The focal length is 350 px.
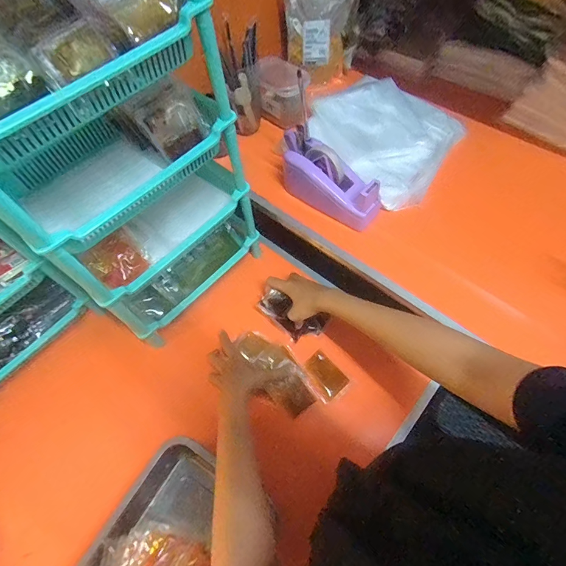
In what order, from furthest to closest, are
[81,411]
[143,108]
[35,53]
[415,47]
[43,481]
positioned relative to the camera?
[415,47], [81,411], [43,481], [143,108], [35,53]

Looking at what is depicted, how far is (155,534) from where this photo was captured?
498 millimetres

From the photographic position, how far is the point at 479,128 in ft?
2.57

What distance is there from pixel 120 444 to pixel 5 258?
1.253 feet

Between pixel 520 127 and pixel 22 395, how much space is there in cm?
113.6

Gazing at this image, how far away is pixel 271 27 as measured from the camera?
2.828ft

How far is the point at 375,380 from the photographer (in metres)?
0.62

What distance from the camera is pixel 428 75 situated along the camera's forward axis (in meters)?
0.86

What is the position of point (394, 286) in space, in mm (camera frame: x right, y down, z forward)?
(193, 6, 604)

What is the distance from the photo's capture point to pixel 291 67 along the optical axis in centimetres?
79.5

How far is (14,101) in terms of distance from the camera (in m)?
0.33

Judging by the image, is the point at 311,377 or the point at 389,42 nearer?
the point at 311,377

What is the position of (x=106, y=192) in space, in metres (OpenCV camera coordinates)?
(-0.254, -0.131, 0.502)

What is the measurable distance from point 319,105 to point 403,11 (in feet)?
0.86

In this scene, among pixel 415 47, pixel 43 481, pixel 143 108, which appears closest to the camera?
pixel 143 108

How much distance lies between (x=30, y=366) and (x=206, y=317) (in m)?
0.33

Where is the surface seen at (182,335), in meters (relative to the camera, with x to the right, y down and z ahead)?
(-0.205, 0.108, 0.716)

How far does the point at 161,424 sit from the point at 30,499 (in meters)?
0.22

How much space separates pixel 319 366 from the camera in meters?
0.63

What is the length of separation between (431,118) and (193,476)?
84.2 centimetres

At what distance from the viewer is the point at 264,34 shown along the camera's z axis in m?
0.88

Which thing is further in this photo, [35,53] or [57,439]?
[57,439]

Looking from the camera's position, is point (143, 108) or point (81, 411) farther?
point (81, 411)
